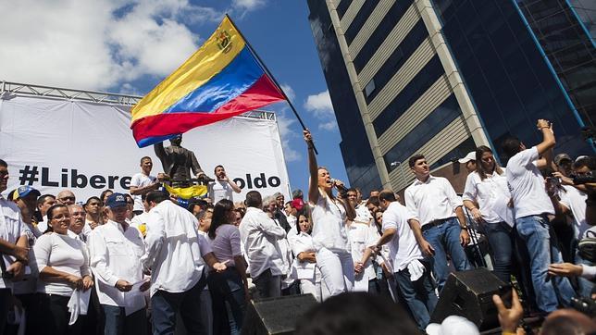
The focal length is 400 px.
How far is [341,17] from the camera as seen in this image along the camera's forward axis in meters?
35.7

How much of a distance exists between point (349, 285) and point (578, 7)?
1965 centimetres

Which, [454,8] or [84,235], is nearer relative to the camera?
[84,235]

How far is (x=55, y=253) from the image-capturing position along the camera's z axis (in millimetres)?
3586

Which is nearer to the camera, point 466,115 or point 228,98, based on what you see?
point 228,98

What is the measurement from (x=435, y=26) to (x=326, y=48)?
601 inches

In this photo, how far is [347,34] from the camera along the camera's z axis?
1372 inches

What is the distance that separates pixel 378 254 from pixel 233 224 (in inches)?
86.6

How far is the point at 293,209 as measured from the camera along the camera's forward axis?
7.65 metres

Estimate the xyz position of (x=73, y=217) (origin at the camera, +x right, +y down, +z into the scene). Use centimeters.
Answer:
(-231, 52, 412)

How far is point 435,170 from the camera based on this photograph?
73.3 feet

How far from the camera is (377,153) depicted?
104 feet

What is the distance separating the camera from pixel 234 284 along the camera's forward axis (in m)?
4.48

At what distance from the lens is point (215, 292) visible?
15.0ft

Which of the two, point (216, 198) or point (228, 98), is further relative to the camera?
point (216, 198)

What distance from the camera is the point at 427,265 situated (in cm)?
455

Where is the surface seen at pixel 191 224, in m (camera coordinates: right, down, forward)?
(-1.09, 0.58, 4.09)

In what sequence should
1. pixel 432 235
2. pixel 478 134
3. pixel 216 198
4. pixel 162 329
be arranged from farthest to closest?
pixel 478 134 → pixel 216 198 → pixel 432 235 → pixel 162 329

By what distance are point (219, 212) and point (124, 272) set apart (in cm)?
125

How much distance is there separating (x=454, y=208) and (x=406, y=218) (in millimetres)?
562

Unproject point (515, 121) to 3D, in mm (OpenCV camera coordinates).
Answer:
(10813, -2273, 19891)

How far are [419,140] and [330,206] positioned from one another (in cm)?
2473

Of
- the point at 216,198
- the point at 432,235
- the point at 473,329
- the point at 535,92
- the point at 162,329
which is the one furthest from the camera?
the point at 535,92
